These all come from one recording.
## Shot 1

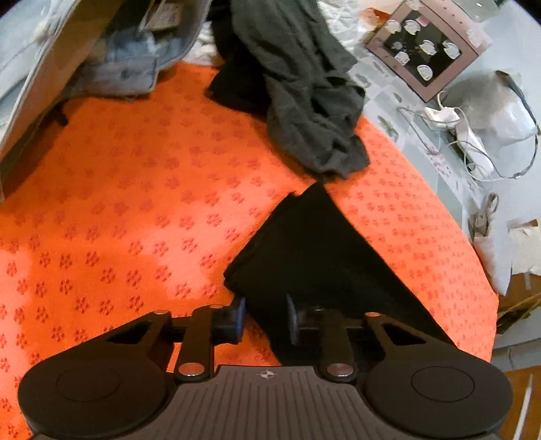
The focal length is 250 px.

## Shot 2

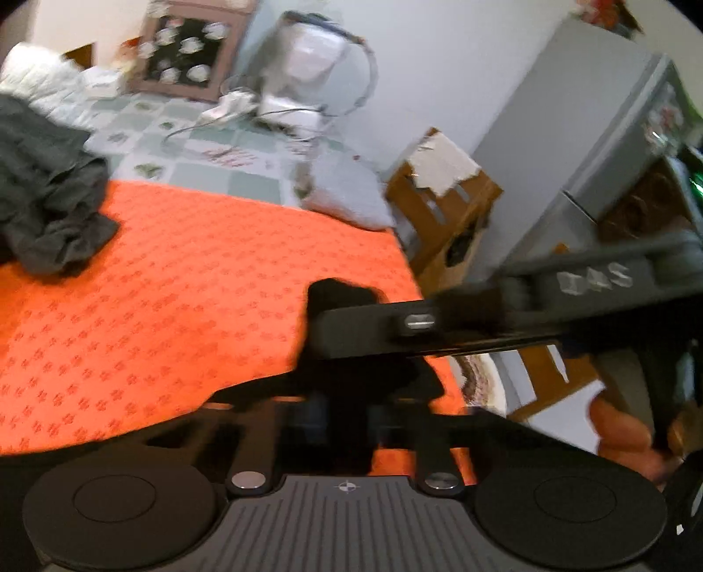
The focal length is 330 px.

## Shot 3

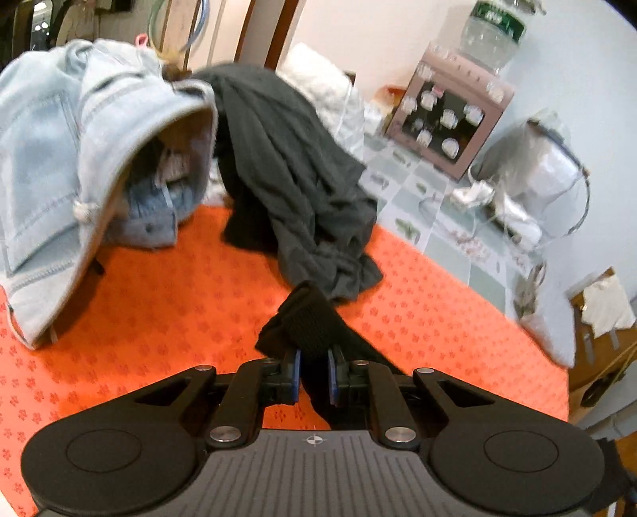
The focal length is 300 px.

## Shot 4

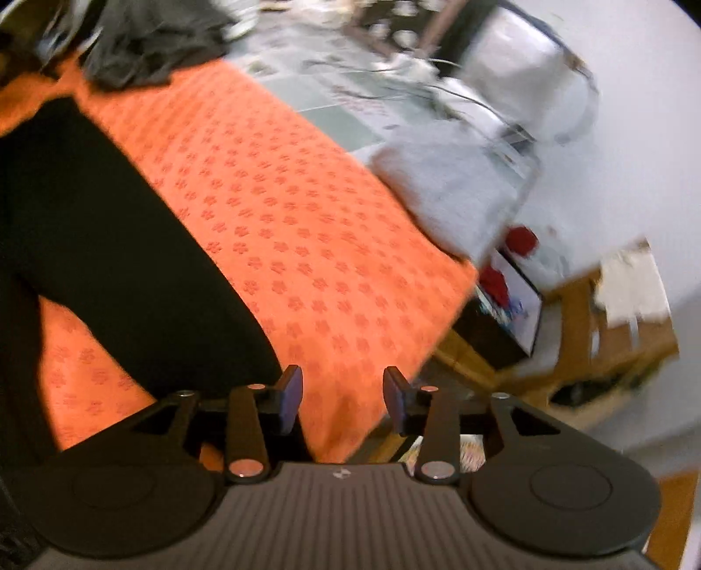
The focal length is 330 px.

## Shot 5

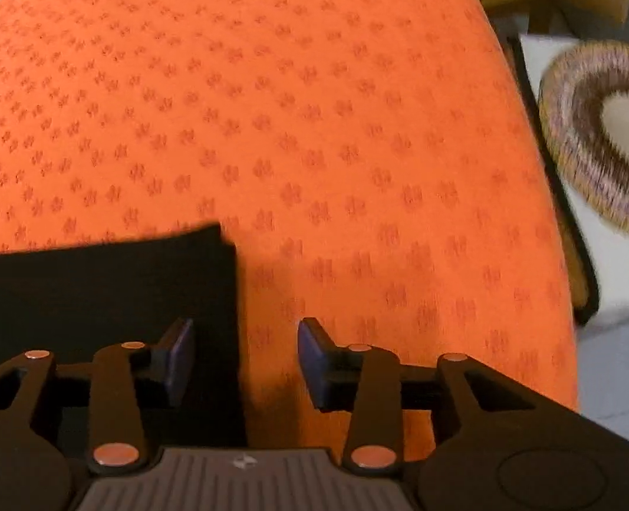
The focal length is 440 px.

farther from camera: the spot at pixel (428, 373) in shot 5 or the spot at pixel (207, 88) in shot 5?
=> the spot at pixel (207, 88) in shot 5
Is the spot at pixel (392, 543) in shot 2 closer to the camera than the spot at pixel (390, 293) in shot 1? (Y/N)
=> Y
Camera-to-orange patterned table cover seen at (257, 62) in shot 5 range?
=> 9.9in
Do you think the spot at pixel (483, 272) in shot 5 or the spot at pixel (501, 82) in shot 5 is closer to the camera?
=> the spot at pixel (483, 272) in shot 5
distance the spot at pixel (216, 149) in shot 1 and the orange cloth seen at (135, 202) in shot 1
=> 3.6in
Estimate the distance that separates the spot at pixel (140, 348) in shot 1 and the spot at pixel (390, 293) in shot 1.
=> 8.5in
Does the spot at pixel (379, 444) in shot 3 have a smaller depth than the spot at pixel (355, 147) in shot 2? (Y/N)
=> Y
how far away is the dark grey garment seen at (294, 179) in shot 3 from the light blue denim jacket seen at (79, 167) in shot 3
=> 9.7in
